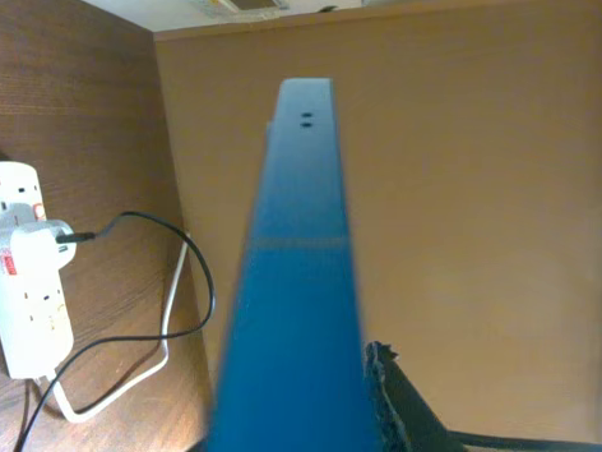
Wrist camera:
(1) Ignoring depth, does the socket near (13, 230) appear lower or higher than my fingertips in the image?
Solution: higher
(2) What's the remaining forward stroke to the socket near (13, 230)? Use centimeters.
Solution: 24.3 cm
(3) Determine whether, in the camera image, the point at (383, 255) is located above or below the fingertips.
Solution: above
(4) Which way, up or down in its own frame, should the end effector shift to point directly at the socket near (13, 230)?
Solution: down
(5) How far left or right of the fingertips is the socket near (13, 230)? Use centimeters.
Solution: 28.4 cm left
